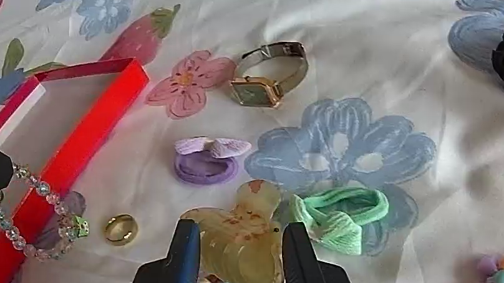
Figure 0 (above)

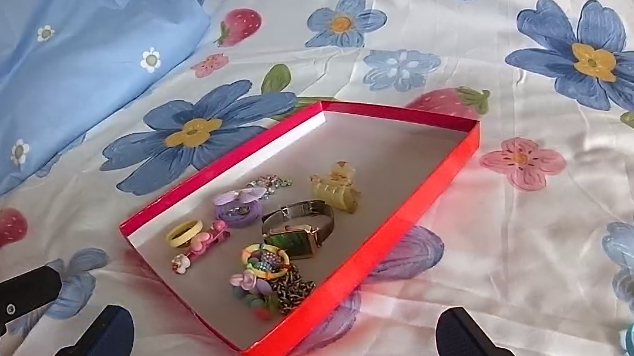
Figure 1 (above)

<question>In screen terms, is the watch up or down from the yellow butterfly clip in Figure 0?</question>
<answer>up</answer>
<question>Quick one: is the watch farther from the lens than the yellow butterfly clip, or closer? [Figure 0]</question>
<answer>farther</answer>
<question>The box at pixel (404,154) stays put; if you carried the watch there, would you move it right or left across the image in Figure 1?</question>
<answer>right</answer>
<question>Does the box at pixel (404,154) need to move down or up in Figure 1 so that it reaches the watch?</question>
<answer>down</answer>
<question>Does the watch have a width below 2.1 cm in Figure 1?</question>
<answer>no</answer>
